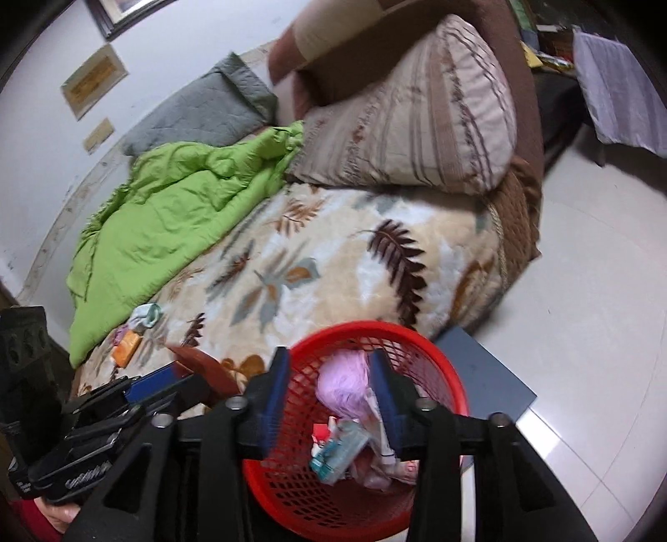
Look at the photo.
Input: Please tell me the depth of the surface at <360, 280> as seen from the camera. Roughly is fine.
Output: 31 centimetres
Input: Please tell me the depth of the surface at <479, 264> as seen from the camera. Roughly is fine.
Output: 33 centimetres
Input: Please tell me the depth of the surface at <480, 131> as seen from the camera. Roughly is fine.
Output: 24 centimetres
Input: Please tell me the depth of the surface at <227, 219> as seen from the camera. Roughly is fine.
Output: 69 centimetres
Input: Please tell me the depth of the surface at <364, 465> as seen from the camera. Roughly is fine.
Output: 25 centimetres
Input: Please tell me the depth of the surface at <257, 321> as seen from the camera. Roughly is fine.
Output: 34 centimetres
